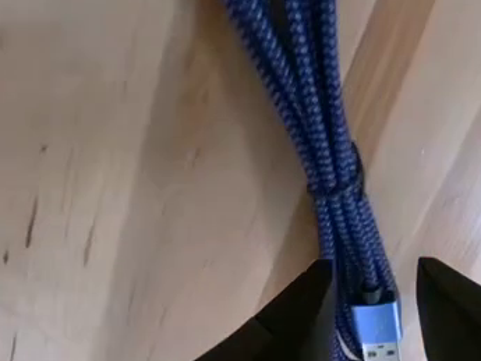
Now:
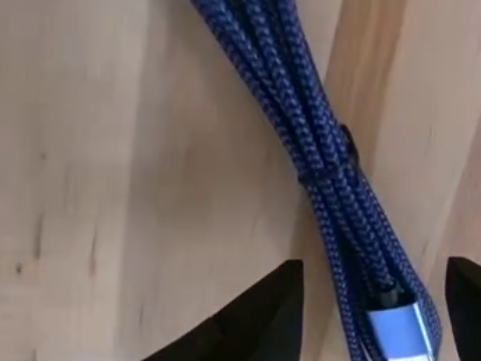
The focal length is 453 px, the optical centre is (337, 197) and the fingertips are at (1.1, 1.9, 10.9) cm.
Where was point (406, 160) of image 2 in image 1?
[398, 170]
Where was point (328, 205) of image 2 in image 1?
[333, 217]
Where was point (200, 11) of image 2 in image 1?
[238, 26]
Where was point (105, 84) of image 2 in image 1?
[120, 84]
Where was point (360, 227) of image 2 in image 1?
[358, 237]
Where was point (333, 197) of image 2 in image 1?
[339, 210]
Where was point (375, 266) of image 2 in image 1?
[365, 270]
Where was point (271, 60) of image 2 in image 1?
[305, 88]
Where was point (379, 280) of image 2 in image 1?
[367, 281]
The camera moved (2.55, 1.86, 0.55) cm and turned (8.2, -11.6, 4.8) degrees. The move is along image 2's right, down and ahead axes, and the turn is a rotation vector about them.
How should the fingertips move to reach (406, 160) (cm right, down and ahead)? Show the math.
In image 1: (398, 170)
Lens distortion: small
Without the rotation = (398, 170) rotated by (-8.2, 11.6, -4.8) degrees = (496, 226)
Parallax in x = 496 − 406 = 90 px
Pixels from centre = 496 − 337 = 159 px
Depth = (focal length × move right − pixels from centre × move ahead) ÷ parallax = (453 × 2.55 − 159 × 0.55) ÷ 90 = (1155.15 − 87.45) ÷ 90 = 1067.7 ÷ 90 = 11.9 cm
Right of the camera = (x − centre x) × depth ÷ focal length = (406 − 337) × 11.9 ÷ 453 = 1.8 cm
Down from the camera = (y − centre y) × depth ÷ focal length = (160 − 197) × 11.9 ÷ 453 = -1.0 cm
From the fingertips = (right, down, depth) − fingertips = (1.8, -1.0, 11.9) − (1.1, 1.9, 10.9) = (0.7, -2.9, 1.0) cm
Between the fingers? no
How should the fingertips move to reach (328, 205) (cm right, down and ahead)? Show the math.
In image 1: (333, 217)
Lens distortion: small
Without the rotation = (333, 217) rotated by (-8.2, 11.6, -4.8) degrees = (431, 280)
Parallax in x = 431 − 328 = 103 px
Pixels from centre = 431 − 337 = 94 px
Depth = (focal length × move right − pixels from centre × move ahead) ÷ parallax = (453 × 2.55 − 94 × 0.55) ÷ 103 = (1155.15 − 51.7) ÷ 103 = 1103.45 ÷ 103 = 10.7 cm
Right of the camera = (x − centre x) × depth ÷ focal length = (328 − 337) × 10.7 ÷ 453 = -0.2 cm
Down from the camera = (y − centre y) × depth ÷ focal length = (205 − 197) × 10.7 ÷ 453 = 0.2 cm
From the fingertips = (right, down, depth) − fingertips = (-0.2, 0.2, 10.7) − (1.1, 1.9, 10.9) = (-1.3, -1.7, -0.2) cm
Between the fingers? maybe
